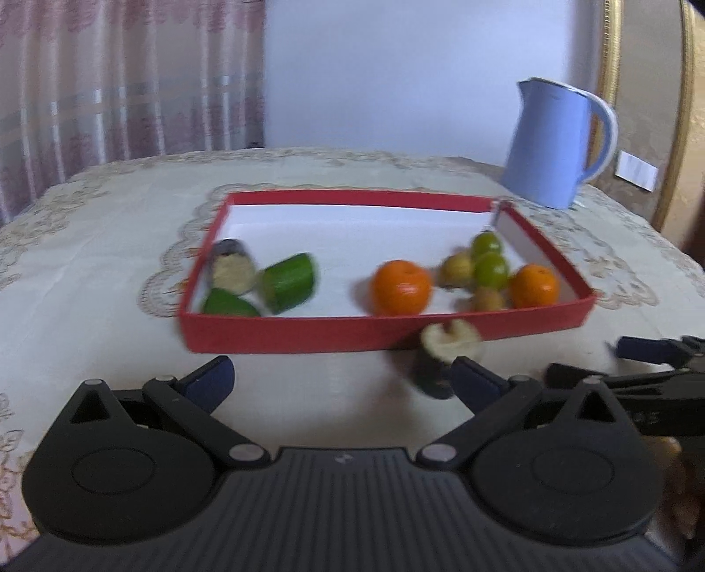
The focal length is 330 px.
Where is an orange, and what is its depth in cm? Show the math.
Location: (400, 287)
Opposite edges: (370, 287), (432, 287)
Size in pixels = 432 - 370 = 62 px
True size ~ 4.2 cm
Distance = focal length * true size / size in pixels = 330 * 4.2 / 62 = 22.4 cm
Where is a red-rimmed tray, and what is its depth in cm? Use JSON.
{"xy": [319, 332], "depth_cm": 18.3}
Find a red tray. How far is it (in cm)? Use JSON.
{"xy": [209, 334], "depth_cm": 17.8}
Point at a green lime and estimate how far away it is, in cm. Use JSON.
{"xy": [490, 267], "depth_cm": 24.7}
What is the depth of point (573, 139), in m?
0.430
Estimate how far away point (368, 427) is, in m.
0.158
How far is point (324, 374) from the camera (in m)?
0.185
